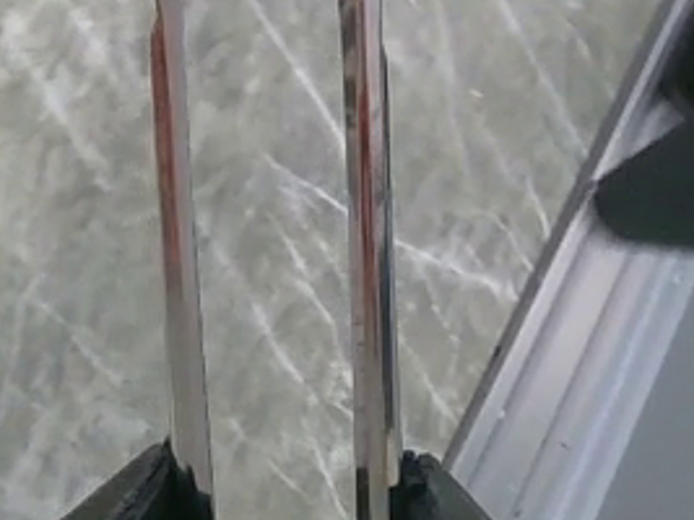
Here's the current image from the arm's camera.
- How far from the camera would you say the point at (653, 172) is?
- 8.3 inches
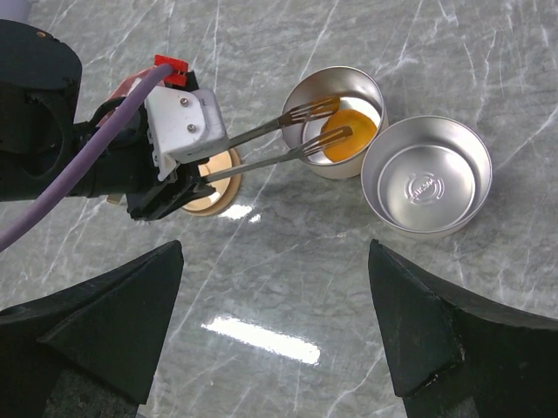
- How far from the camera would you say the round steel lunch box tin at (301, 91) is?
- 15.7 inches
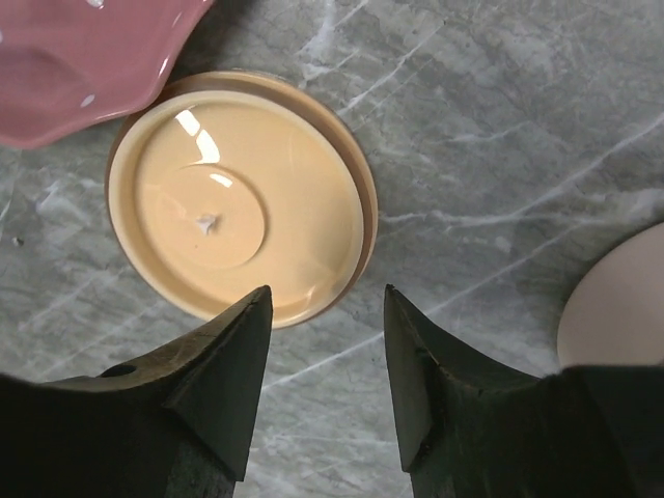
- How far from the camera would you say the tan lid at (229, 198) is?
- 6.5 inches
